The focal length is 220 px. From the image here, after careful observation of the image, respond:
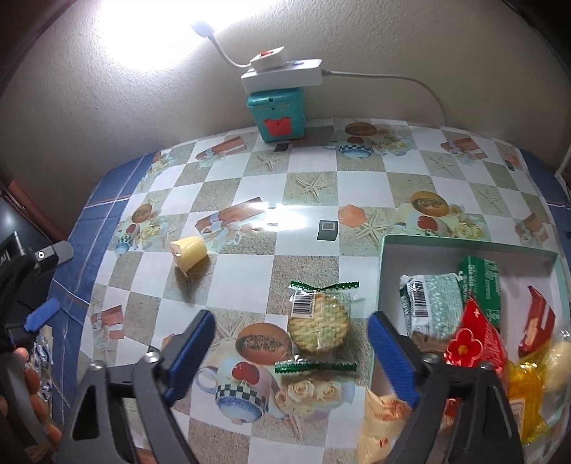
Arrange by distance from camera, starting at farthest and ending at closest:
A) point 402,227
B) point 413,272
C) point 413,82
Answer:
point 413,82 → point 402,227 → point 413,272

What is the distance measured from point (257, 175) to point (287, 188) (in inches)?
2.14

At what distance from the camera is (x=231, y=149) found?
33.7 cm

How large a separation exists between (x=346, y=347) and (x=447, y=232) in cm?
16.6

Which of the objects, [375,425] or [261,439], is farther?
[261,439]

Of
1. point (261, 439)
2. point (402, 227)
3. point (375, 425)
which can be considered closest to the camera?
point (375, 425)

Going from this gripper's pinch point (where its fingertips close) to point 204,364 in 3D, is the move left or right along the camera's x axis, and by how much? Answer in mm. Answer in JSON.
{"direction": "left", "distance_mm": 83}

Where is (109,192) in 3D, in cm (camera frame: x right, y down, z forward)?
(-43.8, -14.4, 38.6)

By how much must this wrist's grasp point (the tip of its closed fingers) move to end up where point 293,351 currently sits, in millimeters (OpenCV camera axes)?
(2, 49, 46)

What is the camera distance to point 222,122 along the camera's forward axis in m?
0.357

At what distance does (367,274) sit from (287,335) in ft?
0.301

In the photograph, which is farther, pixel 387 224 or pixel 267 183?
pixel 267 183

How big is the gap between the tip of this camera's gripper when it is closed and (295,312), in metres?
0.046

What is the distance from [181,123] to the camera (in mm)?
354

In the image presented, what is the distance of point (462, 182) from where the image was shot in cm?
22.4

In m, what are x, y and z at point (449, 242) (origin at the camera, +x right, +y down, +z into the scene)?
(0.151, -0.009, 0.168)

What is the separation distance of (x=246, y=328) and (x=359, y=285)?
0.110 metres

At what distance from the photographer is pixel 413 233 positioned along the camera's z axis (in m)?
0.206

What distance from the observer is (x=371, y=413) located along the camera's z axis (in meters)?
0.103

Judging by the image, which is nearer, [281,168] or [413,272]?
[413,272]

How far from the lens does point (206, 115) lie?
1.121ft

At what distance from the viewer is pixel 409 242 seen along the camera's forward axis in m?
0.179

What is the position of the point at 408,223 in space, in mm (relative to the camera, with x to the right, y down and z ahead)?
(130, -31, 212)

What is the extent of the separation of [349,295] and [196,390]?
0.562 ft

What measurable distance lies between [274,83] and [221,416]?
394 mm

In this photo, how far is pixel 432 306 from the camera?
141mm

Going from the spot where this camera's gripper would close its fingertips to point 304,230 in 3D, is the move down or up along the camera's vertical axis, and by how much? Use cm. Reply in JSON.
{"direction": "up", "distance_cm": 5.9}
